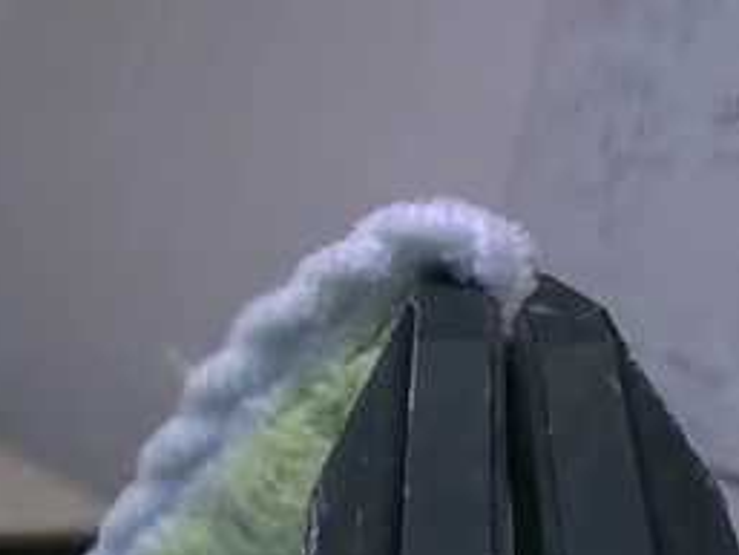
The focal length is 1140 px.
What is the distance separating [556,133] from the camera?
1293 millimetres

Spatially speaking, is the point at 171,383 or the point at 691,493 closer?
the point at 691,493

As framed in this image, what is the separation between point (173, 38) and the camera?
173.1cm

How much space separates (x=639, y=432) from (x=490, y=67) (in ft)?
4.263

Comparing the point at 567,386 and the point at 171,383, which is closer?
the point at 567,386

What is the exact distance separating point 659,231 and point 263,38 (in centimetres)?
68.2

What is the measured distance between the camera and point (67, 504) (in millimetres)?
1435

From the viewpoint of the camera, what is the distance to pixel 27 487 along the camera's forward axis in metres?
1.462

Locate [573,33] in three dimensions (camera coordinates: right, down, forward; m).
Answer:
(0.238, -0.283, 1.298)

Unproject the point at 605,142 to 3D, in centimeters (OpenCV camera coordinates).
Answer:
(26.4, -15.1, 125.3)

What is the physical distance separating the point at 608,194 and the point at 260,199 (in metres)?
0.525

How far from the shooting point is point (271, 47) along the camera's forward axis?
159.9 cm

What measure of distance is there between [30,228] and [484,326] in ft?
6.080

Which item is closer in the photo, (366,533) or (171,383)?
(366,533)

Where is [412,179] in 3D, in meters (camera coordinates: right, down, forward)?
(0.056, -0.122, 1.411)

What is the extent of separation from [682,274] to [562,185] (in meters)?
0.179

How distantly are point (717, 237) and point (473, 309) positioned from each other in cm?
110.5

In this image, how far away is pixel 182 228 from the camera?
165.4cm

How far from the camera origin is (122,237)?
5.684ft

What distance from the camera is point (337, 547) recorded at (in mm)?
88

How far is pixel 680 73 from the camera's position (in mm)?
1209
